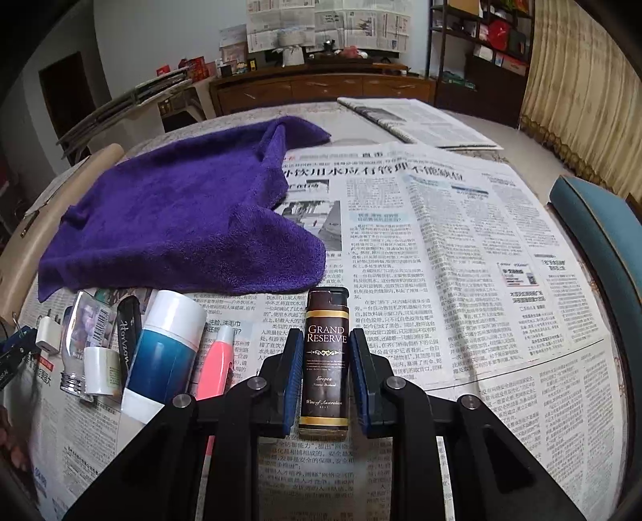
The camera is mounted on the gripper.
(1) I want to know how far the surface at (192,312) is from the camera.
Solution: Roughly 12.0 cm.
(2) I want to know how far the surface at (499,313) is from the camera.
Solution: Roughly 13.3 cm.
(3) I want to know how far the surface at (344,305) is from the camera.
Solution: Roughly 12.7 cm.
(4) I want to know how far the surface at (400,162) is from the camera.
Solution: Roughly 23.8 cm.
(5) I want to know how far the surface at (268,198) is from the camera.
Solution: Roughly 18.2 cm.
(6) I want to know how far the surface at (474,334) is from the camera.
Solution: Roughly 12.7 cm.
